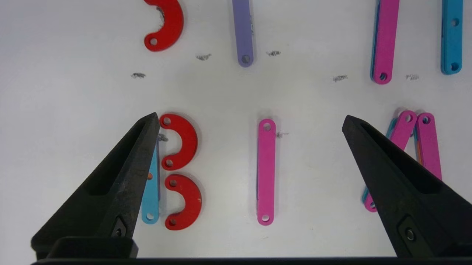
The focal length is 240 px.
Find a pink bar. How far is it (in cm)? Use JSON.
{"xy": [266, 170], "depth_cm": 28.4}
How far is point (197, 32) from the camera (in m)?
0.277
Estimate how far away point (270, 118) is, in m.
0.289
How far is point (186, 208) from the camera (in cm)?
29.1
